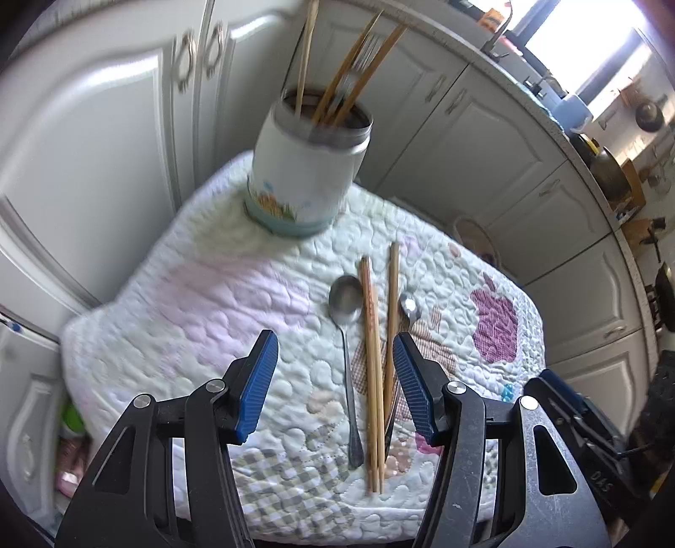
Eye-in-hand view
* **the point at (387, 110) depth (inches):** 26
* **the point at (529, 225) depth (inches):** 32
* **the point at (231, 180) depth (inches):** 11
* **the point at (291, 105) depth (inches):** 8
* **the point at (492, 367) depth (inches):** 11
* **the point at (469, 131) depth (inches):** 25
